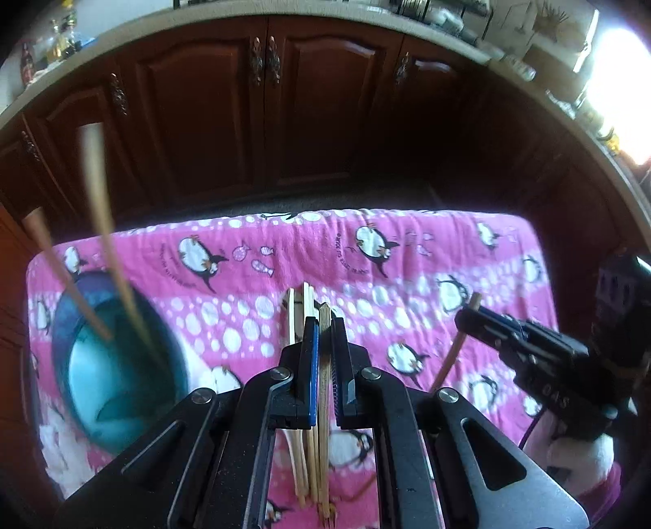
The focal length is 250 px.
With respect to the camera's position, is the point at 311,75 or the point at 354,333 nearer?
the point at 354,333

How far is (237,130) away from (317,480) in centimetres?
81.8

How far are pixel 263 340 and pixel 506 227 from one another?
0.395 metres

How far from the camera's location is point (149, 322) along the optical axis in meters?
0.133

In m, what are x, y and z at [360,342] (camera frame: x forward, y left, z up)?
(0.261, -0.042, -0.082)

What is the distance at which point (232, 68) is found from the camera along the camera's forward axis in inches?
18.77

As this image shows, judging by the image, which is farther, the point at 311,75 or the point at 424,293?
the point at 311,75

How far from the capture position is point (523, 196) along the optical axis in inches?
25.17

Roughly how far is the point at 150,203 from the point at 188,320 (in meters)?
0.782

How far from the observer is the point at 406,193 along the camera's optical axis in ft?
3.711

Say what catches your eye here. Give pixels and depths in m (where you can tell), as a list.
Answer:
- darker wooden chopstick [324,366]: 0.116 m
- brown chopstick [452,354]
- pink penguin towel [407,309]: 0.287 m
- teal cup [114,366]

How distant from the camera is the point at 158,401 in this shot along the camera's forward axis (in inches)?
4.88

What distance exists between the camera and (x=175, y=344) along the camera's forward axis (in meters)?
0.127

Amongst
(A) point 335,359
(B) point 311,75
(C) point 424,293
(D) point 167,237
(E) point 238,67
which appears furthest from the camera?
(B) point 311,75

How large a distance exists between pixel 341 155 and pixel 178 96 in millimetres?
608

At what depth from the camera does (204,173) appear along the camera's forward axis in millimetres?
761

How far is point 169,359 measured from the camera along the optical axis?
129mm

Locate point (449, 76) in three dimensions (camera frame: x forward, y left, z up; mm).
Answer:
(621, -460, 682)
